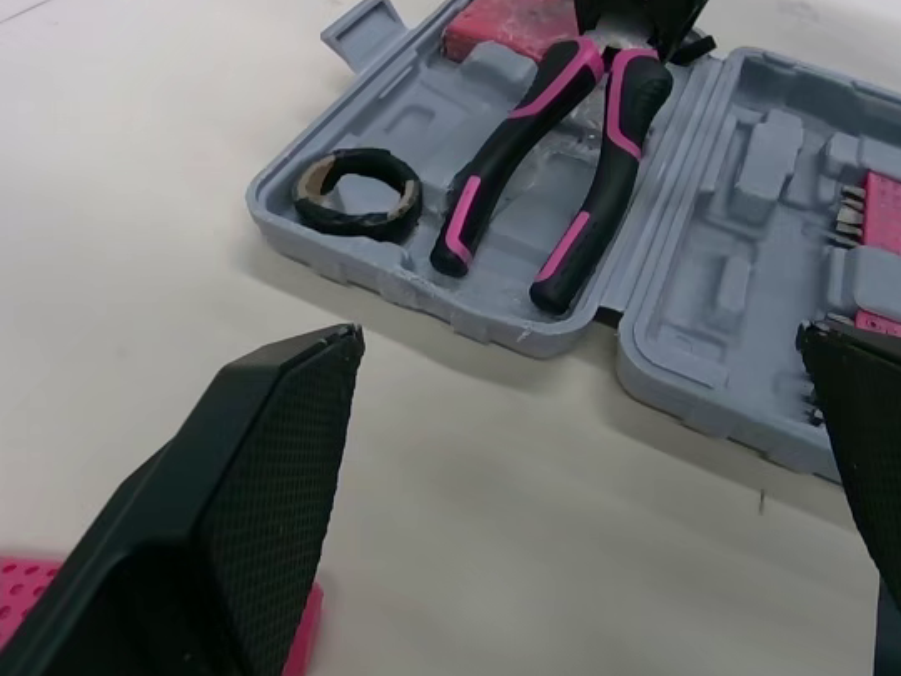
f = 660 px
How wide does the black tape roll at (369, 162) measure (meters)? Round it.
Probably around 0.04 meters.

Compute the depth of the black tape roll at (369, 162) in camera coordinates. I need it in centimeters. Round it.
I'd say 23 centimeters.

